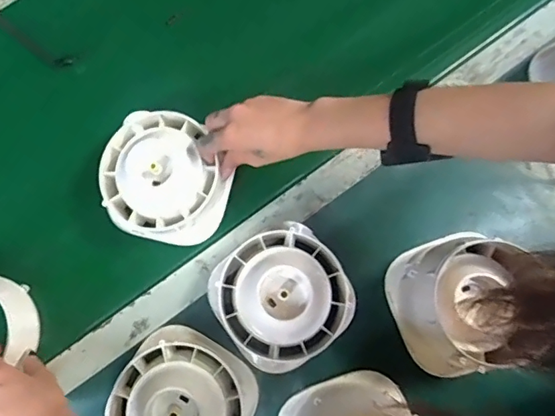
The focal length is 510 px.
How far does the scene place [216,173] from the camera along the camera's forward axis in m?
0.54

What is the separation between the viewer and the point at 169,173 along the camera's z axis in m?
0.53

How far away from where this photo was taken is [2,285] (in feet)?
1.79

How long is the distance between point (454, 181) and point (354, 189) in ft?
0.38

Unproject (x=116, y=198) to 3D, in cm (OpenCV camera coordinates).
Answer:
(-17.2, -1.0, 53.9)

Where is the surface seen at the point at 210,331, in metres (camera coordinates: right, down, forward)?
(-0.074, 0.135, 0.561)

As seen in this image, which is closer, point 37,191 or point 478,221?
point 478,221

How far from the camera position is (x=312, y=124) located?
0.46 metres

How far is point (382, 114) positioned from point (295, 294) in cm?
19.8

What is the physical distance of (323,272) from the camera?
1.734 ft

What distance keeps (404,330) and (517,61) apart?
14.05 inches

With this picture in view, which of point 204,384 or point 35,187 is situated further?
point 35,187

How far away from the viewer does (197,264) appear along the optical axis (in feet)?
1.85

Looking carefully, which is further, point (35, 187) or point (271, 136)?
point (35, 187)

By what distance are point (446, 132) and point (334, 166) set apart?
0.20m

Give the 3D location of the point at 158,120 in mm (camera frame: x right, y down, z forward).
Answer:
(-131, -97, 555)

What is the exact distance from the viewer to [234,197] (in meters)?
0.59

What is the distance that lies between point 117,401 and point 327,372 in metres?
0.22

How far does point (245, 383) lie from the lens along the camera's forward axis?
545mm

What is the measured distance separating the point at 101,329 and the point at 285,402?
21.3 centimetres

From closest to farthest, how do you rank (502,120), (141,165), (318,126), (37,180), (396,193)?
1. (502,120)
2. (318,126)
3. (141,165)
4. (396,193)
5. (37,180)

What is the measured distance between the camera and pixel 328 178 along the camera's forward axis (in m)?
0.59

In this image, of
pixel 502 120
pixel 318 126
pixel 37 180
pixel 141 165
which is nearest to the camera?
pixel 502 120
